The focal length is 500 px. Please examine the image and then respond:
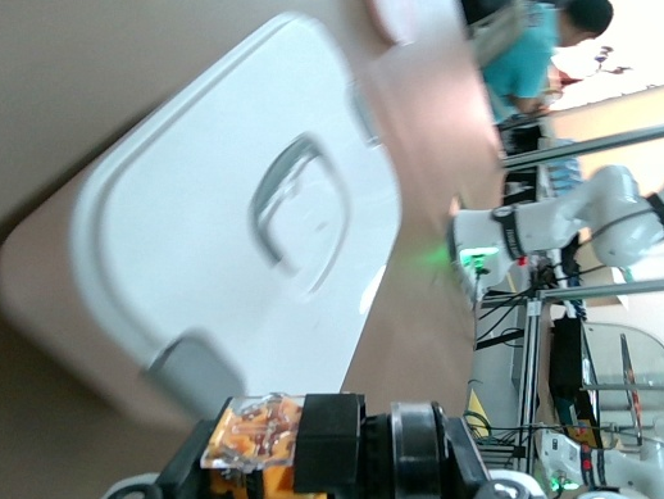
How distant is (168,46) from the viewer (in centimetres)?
50.2

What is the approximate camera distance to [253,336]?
1.054 ft

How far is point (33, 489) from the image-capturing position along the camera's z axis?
13.72 inches

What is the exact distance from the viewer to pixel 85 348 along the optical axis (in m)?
0.266

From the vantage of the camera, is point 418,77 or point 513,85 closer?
point 418,77

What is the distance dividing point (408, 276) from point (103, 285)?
71.8cm

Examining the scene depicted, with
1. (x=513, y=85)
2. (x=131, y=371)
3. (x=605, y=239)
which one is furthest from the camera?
(x=513, y=85)

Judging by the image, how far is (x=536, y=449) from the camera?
1.569 metres

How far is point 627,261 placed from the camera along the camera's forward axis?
3.065 ft

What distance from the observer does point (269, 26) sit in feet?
1.248

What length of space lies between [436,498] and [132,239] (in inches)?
7.66

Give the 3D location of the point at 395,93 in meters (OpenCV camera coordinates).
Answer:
(0.127, -0.312, 0.985)

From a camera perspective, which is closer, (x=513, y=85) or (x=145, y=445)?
(x=145, y=445)

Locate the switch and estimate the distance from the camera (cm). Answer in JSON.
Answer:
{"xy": [258, 449], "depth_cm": 13.3}

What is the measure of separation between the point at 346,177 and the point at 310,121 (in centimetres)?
6.4

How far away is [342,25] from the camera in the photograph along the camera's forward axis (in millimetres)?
835

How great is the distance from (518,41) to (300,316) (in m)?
2.258

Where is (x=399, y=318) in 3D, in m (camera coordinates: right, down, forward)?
(0.118, 0.120, 0.857)
